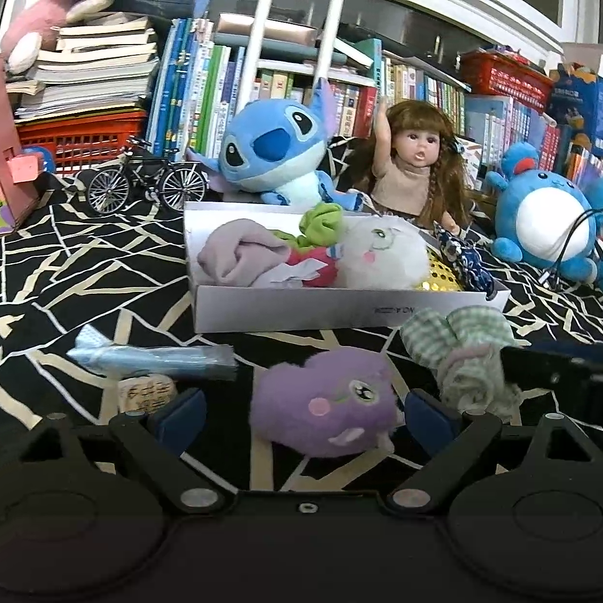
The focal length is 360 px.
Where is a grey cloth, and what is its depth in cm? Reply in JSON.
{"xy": [241, 248], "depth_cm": 24.7}
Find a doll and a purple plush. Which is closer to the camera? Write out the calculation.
Doll: pixel (407, 167), depth ≈ 51.1 cm
Purple plush: pixel (335, 405), depth ≈ 15.7 cm
Depths: 15.7 < 51.1
Closer to the camera: purple plush
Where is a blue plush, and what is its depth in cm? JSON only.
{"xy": [273, 147], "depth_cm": 42.1}
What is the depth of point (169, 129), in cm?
47.6
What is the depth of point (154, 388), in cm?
16.5
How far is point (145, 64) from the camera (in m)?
0.390
